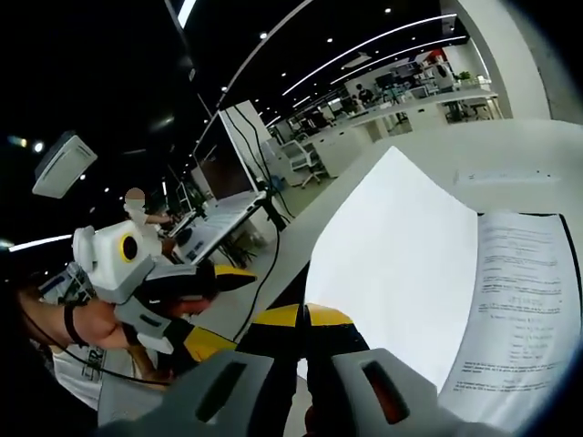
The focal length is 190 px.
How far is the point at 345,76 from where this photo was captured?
441.1 cm

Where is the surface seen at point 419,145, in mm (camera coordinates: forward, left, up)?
(581, -454, 293)

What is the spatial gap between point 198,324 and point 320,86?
6195 mm

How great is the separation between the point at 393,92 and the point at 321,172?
11.967 feet

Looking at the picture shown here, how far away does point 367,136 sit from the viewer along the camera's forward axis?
2475mm

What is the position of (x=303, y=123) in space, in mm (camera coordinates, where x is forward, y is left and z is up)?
(4747, -126, 2707)

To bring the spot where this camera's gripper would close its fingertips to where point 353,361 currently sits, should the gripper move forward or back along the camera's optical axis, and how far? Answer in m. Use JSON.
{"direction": "back", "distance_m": 0.073}

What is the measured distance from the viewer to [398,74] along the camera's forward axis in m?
3.108

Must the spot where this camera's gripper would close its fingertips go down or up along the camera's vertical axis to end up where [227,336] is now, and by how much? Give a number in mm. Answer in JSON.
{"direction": "down", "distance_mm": 145}

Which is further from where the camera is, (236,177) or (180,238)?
(180,238)

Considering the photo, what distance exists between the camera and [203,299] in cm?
18.9

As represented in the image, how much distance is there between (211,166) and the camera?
546 mm

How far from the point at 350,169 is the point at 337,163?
2140mm

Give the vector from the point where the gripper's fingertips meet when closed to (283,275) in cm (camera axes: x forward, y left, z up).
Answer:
(24.6, 3.5, -4.3)

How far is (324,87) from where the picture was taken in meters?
4.711

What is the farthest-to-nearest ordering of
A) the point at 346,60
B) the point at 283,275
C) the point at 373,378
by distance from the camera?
the point at 346,60 > the point at 283,275 > the point at 373,378

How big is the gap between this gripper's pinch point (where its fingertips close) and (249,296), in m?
0.278

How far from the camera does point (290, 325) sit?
81 millimetres

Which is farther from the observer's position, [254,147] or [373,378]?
[254,147]

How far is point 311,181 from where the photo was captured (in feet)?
11.558

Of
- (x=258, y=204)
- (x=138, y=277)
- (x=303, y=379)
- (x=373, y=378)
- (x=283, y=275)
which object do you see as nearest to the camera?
(x=373, y=378)

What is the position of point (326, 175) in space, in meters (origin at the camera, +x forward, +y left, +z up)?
(3.297, -0.483, 0.837)

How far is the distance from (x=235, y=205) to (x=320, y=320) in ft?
1.534

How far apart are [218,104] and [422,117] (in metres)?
4.219

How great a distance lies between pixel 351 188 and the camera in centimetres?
55.9

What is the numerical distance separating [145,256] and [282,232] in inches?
16.05

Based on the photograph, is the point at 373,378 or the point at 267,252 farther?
the point at 267,252
